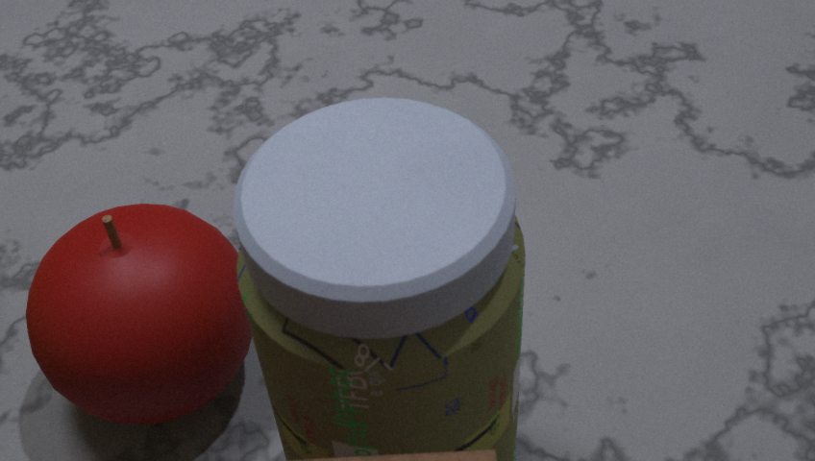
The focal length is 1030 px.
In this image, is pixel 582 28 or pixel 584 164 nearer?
pixel 584 164

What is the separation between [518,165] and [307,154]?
0.546ft

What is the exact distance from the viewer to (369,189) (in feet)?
0.650

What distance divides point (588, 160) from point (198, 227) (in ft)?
0.482

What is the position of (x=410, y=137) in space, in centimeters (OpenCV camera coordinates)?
(0.1, -1.9, 20.7)

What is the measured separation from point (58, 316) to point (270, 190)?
9.4 centimetres

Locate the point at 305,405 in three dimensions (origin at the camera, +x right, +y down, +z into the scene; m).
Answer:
(-0.021, 0.036, 0.211)

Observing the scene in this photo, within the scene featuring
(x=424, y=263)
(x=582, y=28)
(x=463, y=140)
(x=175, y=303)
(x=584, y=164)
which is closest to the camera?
(x=424, y=263)

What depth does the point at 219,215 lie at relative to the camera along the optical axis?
353mm

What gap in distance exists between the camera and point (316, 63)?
15.98 inches

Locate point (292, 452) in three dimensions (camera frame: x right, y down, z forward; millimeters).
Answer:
(-27, 52, 238)

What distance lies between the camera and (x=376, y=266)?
18.5cm

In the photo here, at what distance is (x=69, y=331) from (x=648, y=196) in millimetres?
192

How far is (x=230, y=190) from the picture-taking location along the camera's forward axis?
361 mm

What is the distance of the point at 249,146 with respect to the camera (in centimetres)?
37.5

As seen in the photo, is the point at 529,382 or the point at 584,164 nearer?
the point at 529,382

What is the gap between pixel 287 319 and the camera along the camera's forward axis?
199 mm

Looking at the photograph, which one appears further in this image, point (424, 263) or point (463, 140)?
point (463, 140)

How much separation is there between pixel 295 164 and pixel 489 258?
0.144 ft

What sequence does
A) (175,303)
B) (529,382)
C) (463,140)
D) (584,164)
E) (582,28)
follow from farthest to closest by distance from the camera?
(582,28) > (584,164) > (529,382) > (175,303) > (463,140)

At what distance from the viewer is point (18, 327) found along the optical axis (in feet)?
1.063

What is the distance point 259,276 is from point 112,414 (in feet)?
0.335

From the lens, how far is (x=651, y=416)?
290mm
